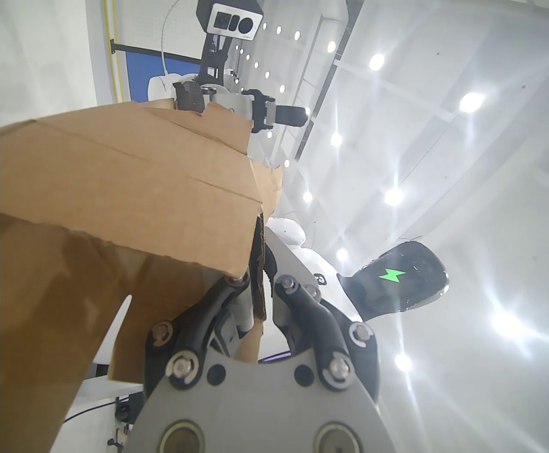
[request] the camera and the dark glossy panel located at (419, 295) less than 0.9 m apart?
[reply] Yes.
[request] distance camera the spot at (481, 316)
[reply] About 2.95 m.
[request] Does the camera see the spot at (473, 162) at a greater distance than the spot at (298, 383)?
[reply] Yes.
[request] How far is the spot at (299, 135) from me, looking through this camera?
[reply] About 6.12 m.
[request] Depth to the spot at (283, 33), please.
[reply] About 5.43 m.
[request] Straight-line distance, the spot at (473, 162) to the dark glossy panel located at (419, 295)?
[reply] About 4.51 m.
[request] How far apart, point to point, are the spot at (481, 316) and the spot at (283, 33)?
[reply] About 7.83 m.
